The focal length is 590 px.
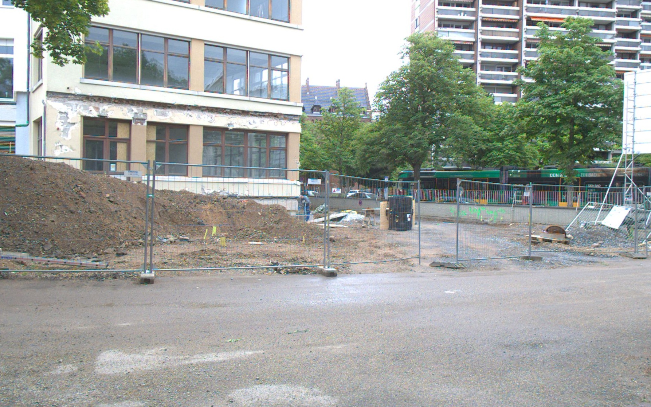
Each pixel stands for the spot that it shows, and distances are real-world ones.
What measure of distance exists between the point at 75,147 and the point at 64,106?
180cm

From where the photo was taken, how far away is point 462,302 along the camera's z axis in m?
8.86

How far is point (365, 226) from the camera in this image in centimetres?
2783

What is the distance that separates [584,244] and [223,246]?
11918 millimetres

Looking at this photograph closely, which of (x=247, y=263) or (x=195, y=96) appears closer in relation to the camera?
(x=247, y=263)

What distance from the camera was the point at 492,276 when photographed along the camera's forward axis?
12.0 meters

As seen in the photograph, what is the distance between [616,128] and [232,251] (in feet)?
79.5

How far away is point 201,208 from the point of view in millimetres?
20025

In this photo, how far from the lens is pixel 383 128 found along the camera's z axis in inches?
1667

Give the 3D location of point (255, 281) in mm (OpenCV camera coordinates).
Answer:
(-1269, 1340, 10665)

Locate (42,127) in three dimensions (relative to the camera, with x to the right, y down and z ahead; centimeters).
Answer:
(-1460, -375, 3054)

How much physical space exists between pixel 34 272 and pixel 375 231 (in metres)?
16.2

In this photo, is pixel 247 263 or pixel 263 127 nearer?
pixel 247 263

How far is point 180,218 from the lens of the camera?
19579 millimetres

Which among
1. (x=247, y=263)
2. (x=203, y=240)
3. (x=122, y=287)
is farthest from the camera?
(x=203, y=240)

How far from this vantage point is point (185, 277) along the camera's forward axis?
10823 millimetres

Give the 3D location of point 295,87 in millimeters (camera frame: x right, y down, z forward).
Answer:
(-1735, -6305, 33578)

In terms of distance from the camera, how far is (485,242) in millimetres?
20456

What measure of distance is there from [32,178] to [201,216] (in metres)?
5.82

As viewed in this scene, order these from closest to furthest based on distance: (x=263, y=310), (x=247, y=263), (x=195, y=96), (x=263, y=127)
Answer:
1. (x=263, y=310)
2. (x=247, y=263)
3. (x=195, y=96)
4. (x=263, y=127)

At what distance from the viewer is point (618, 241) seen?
67.5 feet

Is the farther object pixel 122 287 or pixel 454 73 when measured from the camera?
pixel 454 73

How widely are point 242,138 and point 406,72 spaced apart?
13470mm
